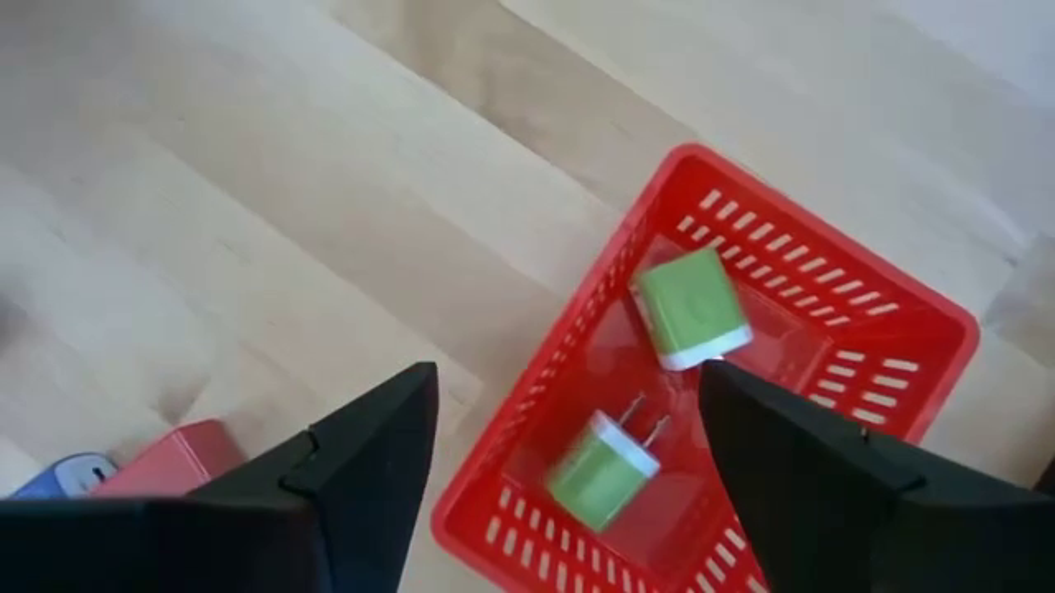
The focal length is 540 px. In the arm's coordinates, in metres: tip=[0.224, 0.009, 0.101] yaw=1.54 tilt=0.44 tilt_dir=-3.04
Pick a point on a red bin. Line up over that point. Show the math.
Red bin: pixel (792, 330)
Spot straight below the gripper: (569, 360)
Offset right in the image ≈ 0.093 m
Offset up in the image ≈ 0.013 m
Image right, in the arm's axes = (cos(yaw), sin(yaw)) = (cos(1.54), sin(1.54)) = (0.031, 1.000)
Image up, in the arm's axes = (-sin(yaw), cos(yaw)) = (-1.000, 0.031)
Move = offset right × image right + offset up × image up = 0.093 × (0.031, 1.000) + 0.013 × (-1.000, 0.031) = (-0.010, 0.093) m
Target = tip + move = (0.224, 0.009) + (-0.010, 0.093) = (0.214, 0.102) m
Distance to move = √((-0.010)² + 0.093²) = 0.094 m
Lined up before moving (within 0.02 m)? 0.094 ≥ 0.02, so no
